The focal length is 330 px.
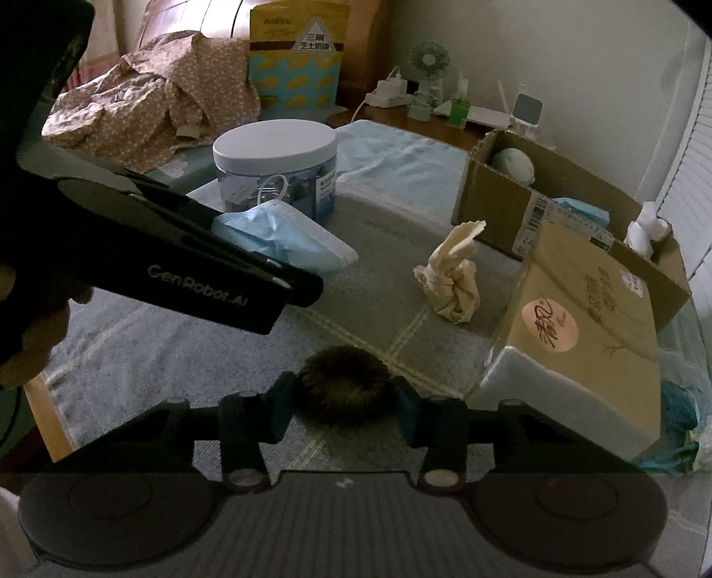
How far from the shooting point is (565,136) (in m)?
0.67

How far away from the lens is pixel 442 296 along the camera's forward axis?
0.640 feet

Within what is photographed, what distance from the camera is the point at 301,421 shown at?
6.10 inches

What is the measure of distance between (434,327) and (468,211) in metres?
0.12

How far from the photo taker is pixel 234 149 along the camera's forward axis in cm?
21.3

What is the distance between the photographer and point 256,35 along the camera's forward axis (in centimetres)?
58.3

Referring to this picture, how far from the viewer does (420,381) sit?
0.568 ft

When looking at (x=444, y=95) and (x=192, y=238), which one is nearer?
(x=192, y=238)

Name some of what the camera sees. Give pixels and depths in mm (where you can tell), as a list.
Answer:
- dark furry pompom (345,387)
- face mask (285,236): 173 mm

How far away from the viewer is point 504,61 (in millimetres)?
646

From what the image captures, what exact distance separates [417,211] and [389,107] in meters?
0.64

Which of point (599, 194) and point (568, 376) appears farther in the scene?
point (599, 194)

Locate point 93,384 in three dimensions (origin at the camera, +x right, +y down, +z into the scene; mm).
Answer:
(-151, 48, 152)

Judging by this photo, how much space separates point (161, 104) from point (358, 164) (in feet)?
1.81

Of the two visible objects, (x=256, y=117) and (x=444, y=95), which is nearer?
(x=256, y=117)

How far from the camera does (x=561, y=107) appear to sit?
24.85 inches

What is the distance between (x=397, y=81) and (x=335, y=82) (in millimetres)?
168

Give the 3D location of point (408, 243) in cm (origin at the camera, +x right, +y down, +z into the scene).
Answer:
(5.0, -4.8, 25.6)
